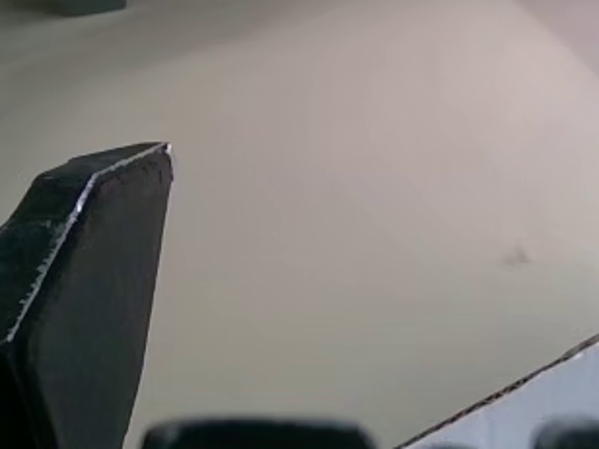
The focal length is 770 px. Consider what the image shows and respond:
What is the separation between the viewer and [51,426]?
0.214 feet

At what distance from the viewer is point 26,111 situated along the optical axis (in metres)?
0.451

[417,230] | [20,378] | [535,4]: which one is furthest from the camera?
[535,4]

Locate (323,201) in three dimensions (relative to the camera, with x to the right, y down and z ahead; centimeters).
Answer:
(1.2, -1.2, 37.4)

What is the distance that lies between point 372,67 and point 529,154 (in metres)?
0.116

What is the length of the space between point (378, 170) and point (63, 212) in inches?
12.58

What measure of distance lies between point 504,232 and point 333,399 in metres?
0.112

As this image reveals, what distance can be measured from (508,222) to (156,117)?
204mm

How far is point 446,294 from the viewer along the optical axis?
0.326 m

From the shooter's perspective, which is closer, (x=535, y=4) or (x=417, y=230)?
(x=417, y=230)

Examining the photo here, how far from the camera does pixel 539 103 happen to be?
41.1cm

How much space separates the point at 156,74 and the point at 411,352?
9.78 inches

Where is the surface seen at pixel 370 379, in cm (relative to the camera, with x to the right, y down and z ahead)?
(2.8, 5.9, 30.2)

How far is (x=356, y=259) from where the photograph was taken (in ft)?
1.131

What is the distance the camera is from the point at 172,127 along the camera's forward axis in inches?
16.89

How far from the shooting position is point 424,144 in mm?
396

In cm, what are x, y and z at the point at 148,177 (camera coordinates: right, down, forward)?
(-1.8, -0.6, 9.4)

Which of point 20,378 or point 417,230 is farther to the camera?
point 417,230

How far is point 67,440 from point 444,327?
26.0 centimetres

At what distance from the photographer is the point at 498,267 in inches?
13.13

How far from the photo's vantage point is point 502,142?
0.391 m

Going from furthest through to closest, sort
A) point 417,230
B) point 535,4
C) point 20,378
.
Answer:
point 535,4 → point 417,230 → point 20,378
